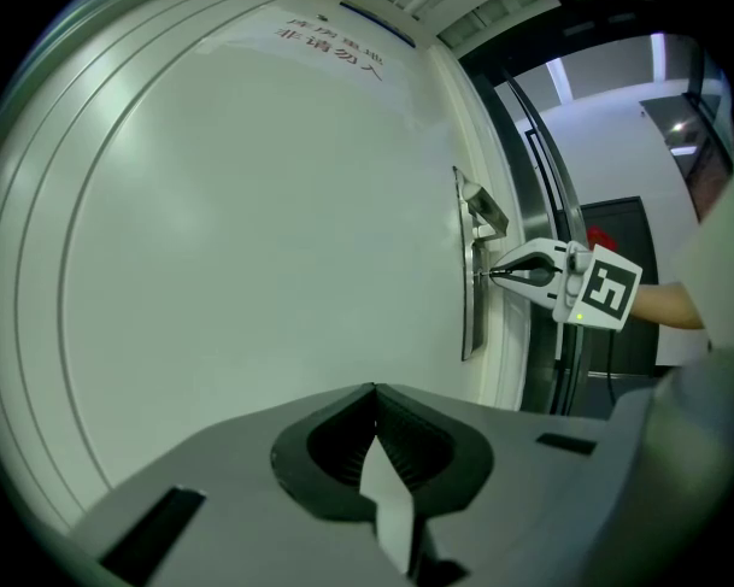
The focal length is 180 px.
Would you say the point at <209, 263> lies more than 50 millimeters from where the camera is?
yes
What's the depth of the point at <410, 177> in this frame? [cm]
20.9 centimeters
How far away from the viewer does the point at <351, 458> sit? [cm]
7.6 centimeters
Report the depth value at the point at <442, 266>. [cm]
23.2 centimeters
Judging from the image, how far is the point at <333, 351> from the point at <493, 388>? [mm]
333 millimeters
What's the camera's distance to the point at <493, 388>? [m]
0.284 meters
